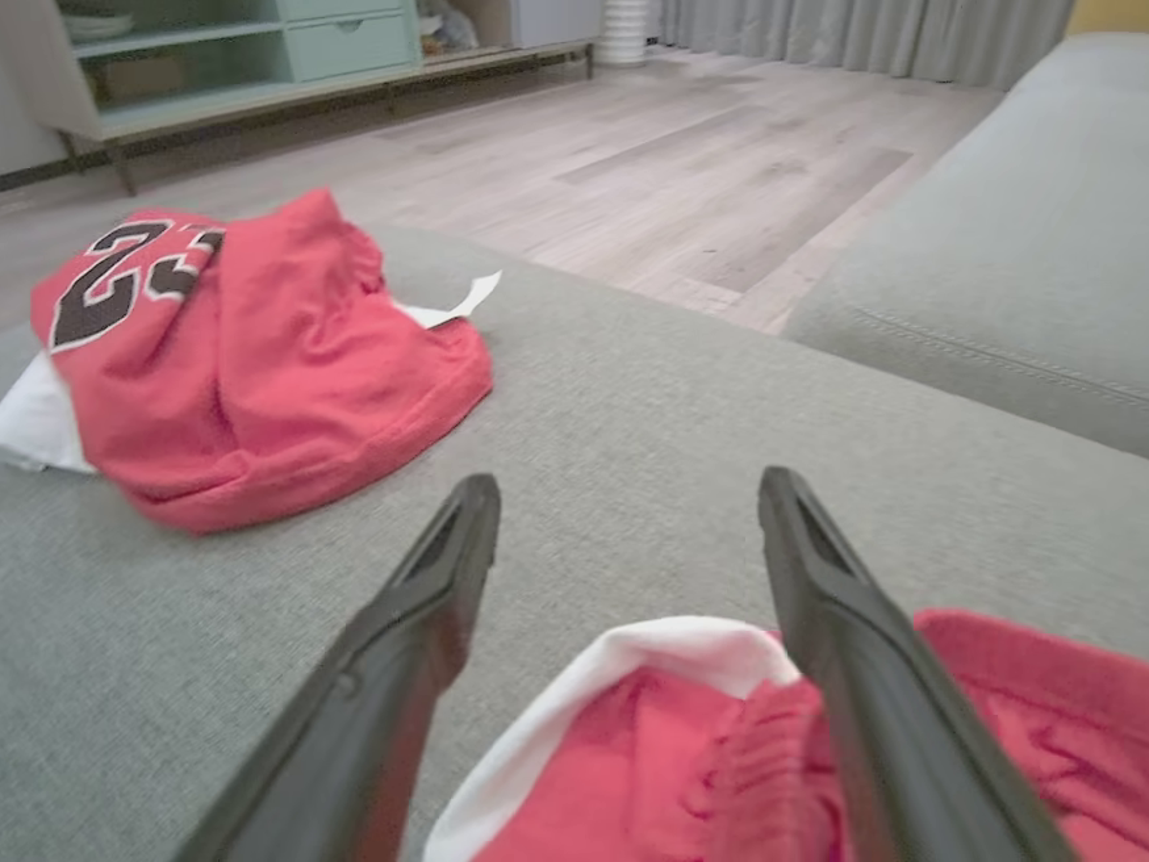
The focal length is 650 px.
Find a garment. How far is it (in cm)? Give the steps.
Position in the image: (266, 386)
Edge pixels: (77, 420), (389, 294)
Size in the image = √((389 - 77)² + (420 - 294)²) = 336 px
True size ≈ 13.0 cm
Distance = focal length · true size / size in the image = 650 · 13.0 / 336 = 25.1 cm
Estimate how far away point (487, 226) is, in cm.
146.7
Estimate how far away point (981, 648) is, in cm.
15.8
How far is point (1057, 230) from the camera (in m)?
0.51
